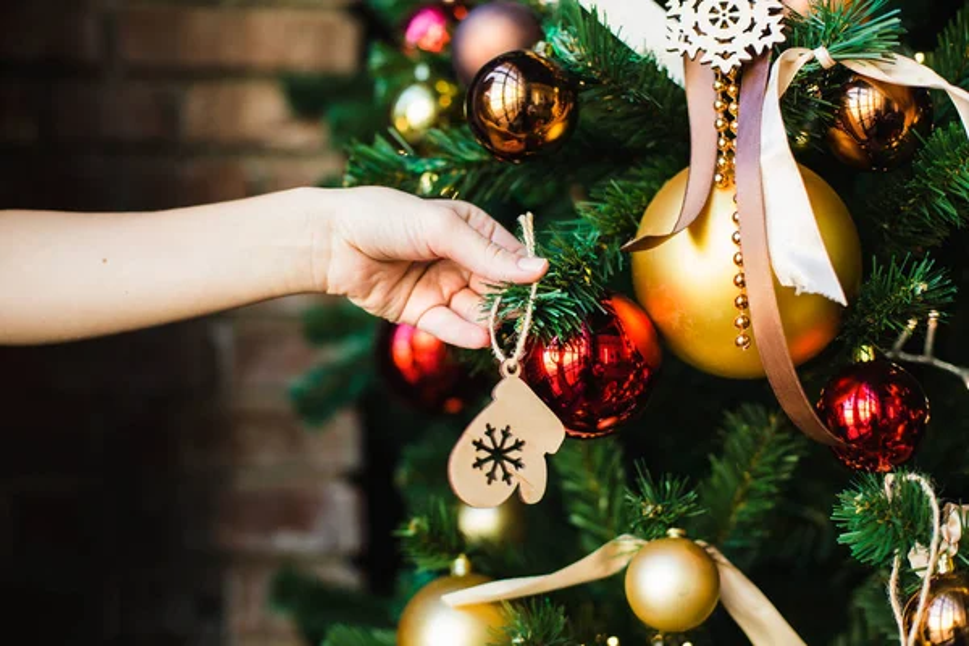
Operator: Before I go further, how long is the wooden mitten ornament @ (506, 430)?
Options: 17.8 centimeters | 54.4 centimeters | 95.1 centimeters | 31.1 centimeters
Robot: 17.8 centimeters
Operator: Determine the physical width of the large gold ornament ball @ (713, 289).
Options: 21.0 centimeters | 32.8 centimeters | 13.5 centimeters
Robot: 13.5 centimeters
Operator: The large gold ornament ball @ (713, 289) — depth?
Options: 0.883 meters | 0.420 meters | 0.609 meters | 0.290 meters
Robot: 0.883 meters
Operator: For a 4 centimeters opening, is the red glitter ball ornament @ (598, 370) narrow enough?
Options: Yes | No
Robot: No
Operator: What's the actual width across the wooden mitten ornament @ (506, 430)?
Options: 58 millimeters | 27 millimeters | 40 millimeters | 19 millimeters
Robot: 58 millimeters
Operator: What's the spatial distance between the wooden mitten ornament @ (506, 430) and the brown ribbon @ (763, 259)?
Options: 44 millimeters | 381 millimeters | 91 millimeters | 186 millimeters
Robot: 186 millimeters
